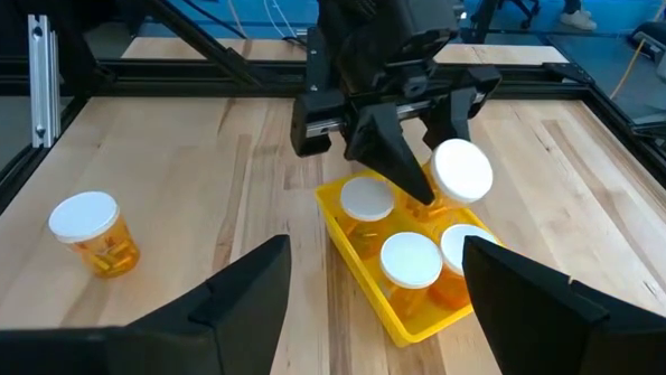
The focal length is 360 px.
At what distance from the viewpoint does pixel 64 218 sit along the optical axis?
0.279 metres

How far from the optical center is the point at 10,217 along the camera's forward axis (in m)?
0.362

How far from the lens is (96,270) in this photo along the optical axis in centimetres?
31.2

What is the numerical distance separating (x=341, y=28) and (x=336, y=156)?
16.8 cm

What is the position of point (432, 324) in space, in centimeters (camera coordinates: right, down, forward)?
(7.3, 10.0, 26.1)

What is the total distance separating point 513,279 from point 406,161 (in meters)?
0.177

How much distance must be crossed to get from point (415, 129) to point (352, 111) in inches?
9.29

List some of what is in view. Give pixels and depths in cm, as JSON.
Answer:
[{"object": "basket", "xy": [369, 278], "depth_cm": 25.8}]

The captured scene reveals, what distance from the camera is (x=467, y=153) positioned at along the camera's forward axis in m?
0.245

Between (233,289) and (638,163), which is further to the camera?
(638,163)

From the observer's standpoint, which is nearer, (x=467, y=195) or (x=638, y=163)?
(x=467, y=195)

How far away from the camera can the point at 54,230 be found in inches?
10.72

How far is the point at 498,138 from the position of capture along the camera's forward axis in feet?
1.534

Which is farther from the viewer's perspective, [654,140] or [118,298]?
[654,140]

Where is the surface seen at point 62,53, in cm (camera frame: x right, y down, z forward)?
(-33.7, -16.7, 46.0)

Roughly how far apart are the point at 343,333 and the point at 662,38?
1999 mm

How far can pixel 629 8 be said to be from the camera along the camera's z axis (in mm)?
2878

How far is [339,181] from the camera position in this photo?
320 mm
